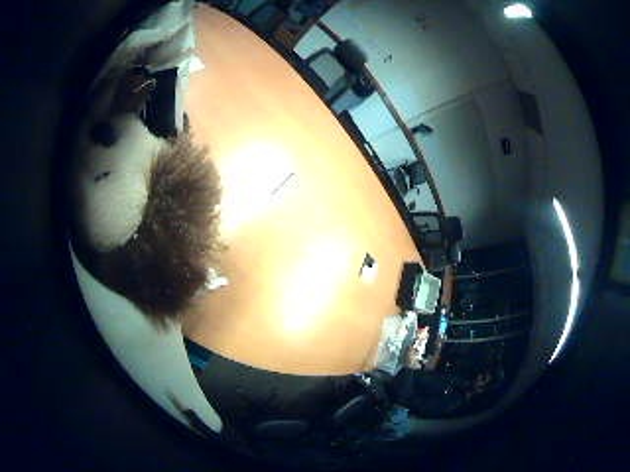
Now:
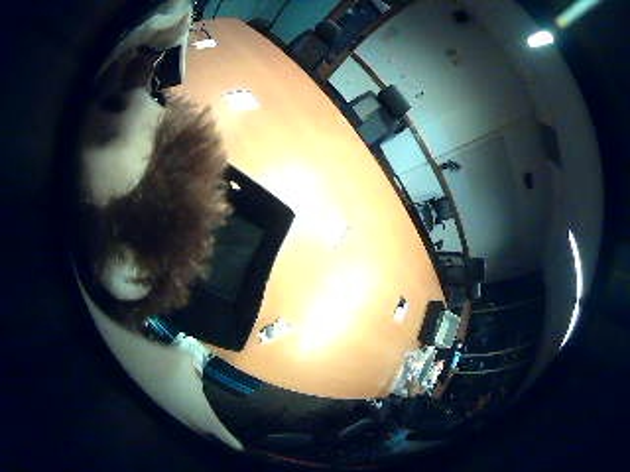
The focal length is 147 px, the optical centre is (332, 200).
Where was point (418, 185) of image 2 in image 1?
[389, 151]
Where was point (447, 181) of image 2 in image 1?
[419, 145]
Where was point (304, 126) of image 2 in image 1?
[248, 81]
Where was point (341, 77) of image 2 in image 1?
[307, 46]
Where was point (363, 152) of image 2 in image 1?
[317, 105]
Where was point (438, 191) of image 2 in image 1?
[410, 156]
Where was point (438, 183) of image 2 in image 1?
[409, 148]
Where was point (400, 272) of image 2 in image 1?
[364, 228]
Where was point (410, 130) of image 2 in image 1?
[378, 95]
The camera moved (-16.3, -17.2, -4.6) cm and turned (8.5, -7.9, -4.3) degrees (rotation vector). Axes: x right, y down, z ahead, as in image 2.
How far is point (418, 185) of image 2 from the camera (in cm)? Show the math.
Same point in image 1: (389, 151)
Lens distortion: too large to triangulate
Depth by eye ≈ 261.6 cm
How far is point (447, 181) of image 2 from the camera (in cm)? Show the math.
Same point in image 1: (419, 145)
Lens distortion: too large to triangulate
Depth by eye ≈ 220.3 cm
